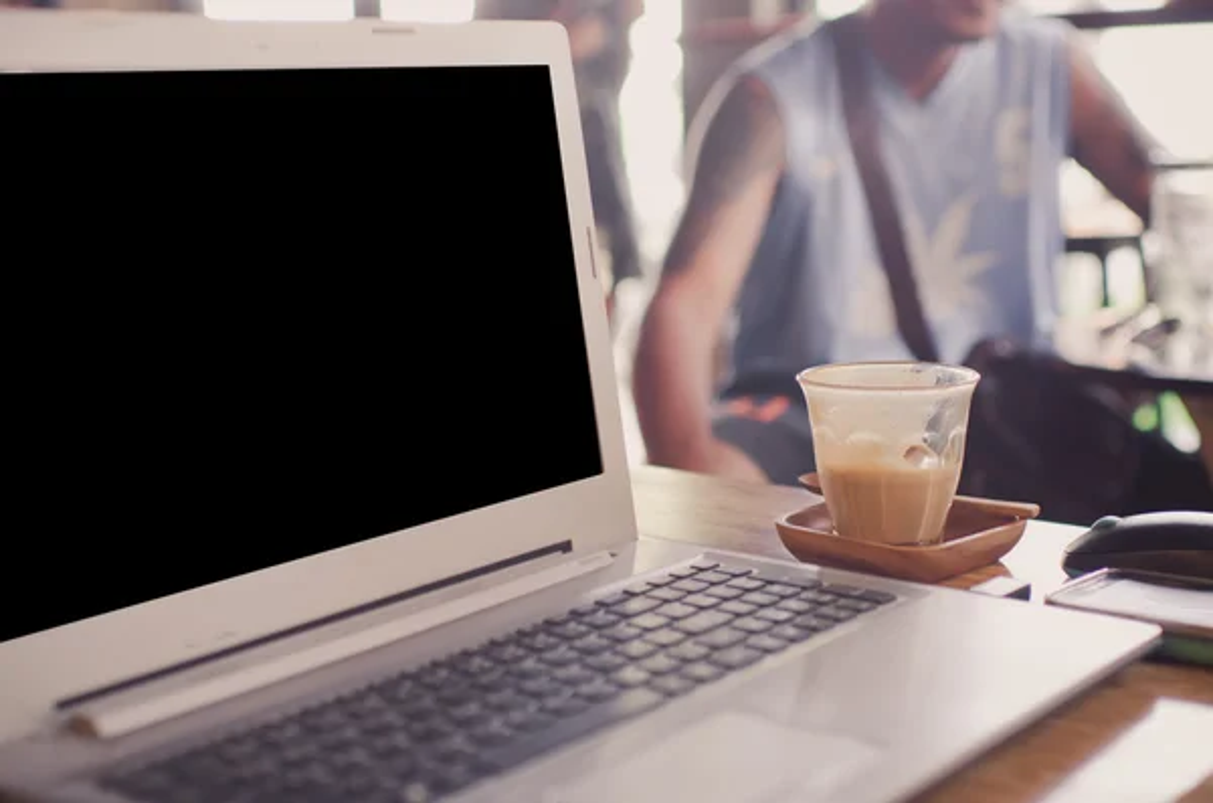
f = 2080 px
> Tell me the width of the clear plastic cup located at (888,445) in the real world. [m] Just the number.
0.084
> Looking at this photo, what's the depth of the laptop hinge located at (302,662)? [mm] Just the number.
816
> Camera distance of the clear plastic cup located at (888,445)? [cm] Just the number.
96.3
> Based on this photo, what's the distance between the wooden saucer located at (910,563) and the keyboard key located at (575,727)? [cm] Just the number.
24.1
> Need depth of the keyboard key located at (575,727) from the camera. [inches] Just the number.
29.4
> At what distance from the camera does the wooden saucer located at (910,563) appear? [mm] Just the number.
933
